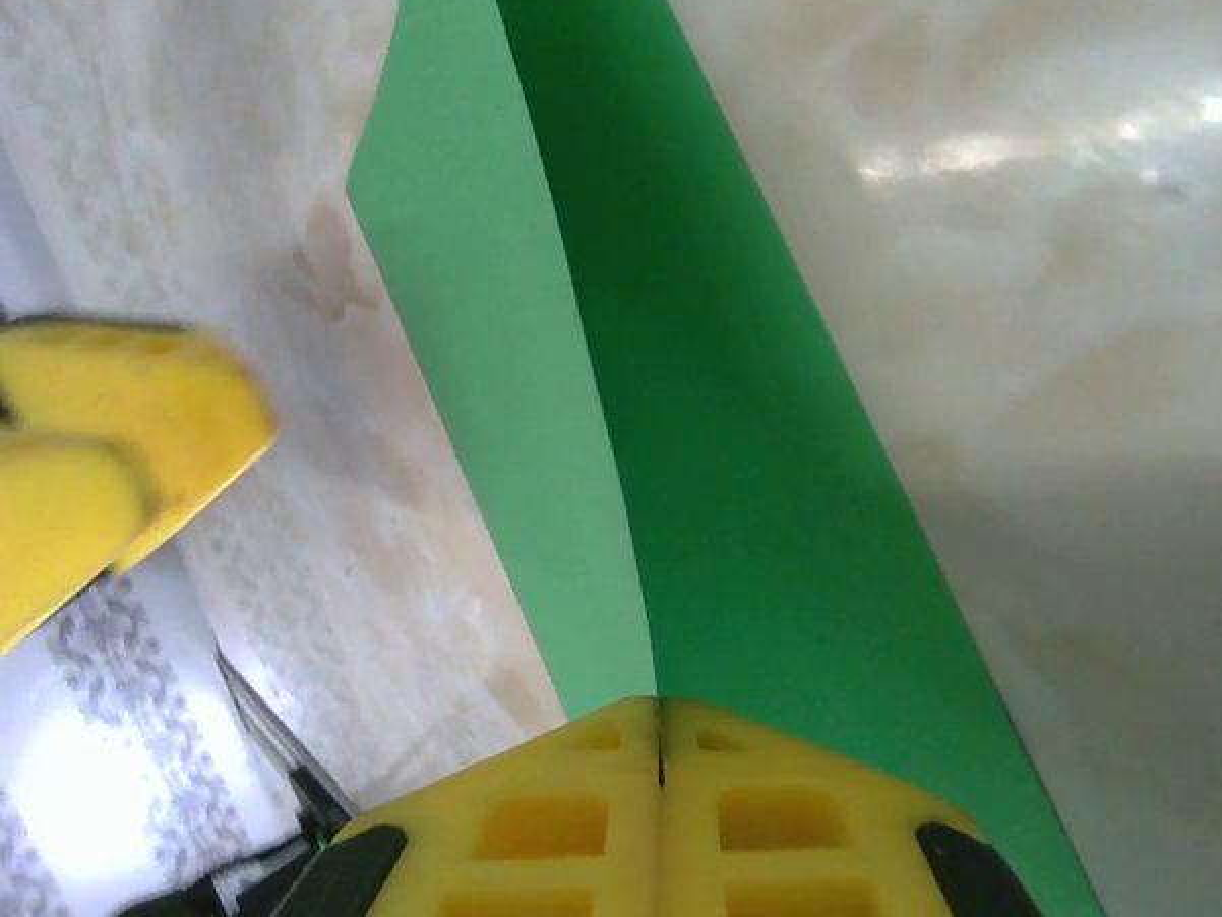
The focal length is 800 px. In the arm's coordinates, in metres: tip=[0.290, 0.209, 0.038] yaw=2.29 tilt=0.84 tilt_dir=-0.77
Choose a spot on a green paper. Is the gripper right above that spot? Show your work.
Green paper: at (450, 196)
Spot straight below the gripper: (753, 668)
Gap right in the image ≈ -0.077 m
Gap up in the image ≈ 0.046 m
Image right, in the arm's axes = (cos(yaw), sin(yaw)) = (cos(2.29), sin(2.29)) = (-0.659, 0.752)
Image up, in the arm's axes = (-sin(yaw), cos(yaw)) = (-0.752, -0.659)
Move = gap right × image right + gap up × image up = -0.077 × (-0.659, 0.752) + 0.046 × (-0.752, -0.659) = (0.016, -0.088) m
New position = tip + move = (0.290, 0.209) + (0.016, -0.088) = (0.306, 0.121) m
Length of the move = √(0.016² + (-0.088)²) = 0.089 m
Lined up (within 0.02 m)? 0.089 ≥ 0.02, so no
